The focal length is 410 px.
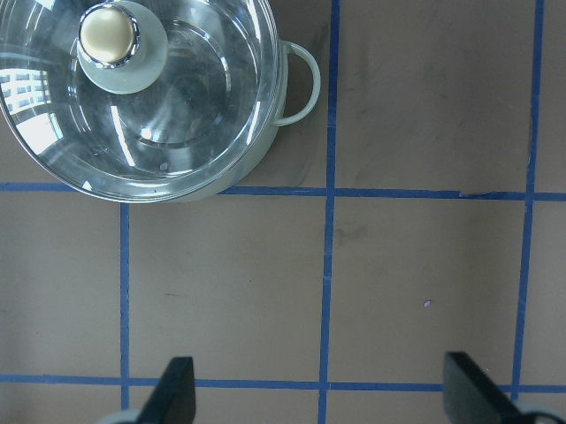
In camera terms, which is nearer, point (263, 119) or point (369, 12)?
point (263, 119)

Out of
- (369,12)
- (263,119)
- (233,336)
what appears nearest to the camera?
(263,119)

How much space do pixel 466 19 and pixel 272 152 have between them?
269 mm

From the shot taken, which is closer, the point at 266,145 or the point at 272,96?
the point at 272,96

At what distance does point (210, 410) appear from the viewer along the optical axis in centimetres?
50.5

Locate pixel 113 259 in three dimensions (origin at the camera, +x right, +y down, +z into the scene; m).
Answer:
(-0.209, 0.060, 0.489)

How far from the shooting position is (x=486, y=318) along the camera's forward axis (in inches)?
19.50

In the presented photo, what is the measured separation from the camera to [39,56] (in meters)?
0.361

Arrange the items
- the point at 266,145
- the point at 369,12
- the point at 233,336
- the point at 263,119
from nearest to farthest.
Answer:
1. the point at 263,119
2. the point at 266,145
3. the point at 369,12
4. the point at 233,336

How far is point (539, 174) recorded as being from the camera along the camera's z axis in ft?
1.578

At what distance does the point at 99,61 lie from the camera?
0.265 meters

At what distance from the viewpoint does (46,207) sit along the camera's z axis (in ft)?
1.587

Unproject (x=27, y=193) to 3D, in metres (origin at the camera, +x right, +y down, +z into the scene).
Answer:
(-0.309, -0.019, 0.482)

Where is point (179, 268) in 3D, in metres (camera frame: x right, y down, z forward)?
(-0.130, 0.072, 0.490)

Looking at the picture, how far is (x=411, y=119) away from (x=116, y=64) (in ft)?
1.084

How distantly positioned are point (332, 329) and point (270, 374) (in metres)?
0.094

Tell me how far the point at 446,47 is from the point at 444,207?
0.606 feet

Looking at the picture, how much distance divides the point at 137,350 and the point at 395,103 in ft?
1.403

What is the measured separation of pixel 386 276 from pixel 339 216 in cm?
9.3

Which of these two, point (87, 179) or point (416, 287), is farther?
point (416, 287)

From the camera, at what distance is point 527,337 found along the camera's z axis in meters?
0.497

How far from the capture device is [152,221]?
48.5 cm

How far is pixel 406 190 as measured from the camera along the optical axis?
483 millimetres
